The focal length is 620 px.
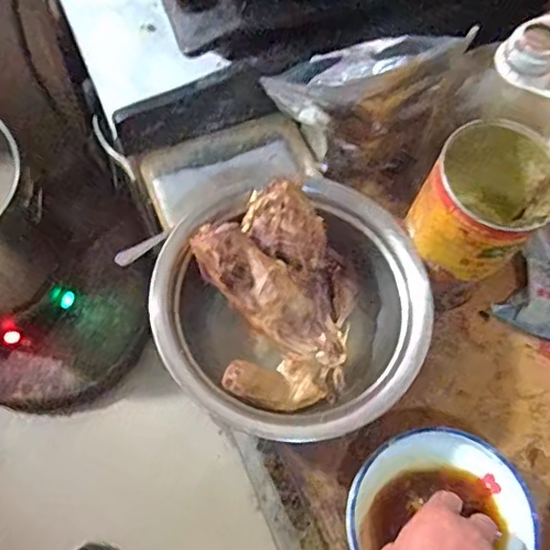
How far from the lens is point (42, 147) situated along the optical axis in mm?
1216

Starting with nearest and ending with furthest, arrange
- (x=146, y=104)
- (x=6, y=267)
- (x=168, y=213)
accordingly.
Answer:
1. (x=146, y=104)
2. (x=168, y=213)
3. (x=6, y=267)

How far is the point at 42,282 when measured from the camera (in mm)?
1329

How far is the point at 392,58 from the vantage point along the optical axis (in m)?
0.514

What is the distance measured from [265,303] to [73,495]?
3.549ft

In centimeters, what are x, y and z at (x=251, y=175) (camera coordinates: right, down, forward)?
(-2.6, -11.0, 68.6)

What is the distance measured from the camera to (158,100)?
1.907 feet

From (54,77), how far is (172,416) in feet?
2.549

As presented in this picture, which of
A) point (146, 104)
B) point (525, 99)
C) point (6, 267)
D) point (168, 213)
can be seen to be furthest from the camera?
point (6, 267)

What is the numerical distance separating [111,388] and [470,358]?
100.4 centimetres

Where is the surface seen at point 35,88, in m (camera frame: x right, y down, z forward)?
(-0.439, -0.342, 1.144)

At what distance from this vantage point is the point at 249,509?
139.7cm

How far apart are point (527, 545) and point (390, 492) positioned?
4.84 inches

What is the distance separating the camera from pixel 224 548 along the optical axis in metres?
1.386

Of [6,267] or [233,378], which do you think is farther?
[6,267]

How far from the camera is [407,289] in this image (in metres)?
0.561

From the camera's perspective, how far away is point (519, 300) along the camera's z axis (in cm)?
63.9

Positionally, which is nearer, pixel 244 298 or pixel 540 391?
pixel 244 298

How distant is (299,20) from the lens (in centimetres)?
58.5

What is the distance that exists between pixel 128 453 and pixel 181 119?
1.035 m

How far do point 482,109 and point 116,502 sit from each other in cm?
124.2

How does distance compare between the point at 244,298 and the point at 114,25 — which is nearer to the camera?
the point at 244,298

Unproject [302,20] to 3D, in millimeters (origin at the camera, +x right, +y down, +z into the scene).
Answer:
(26, -239, 586)
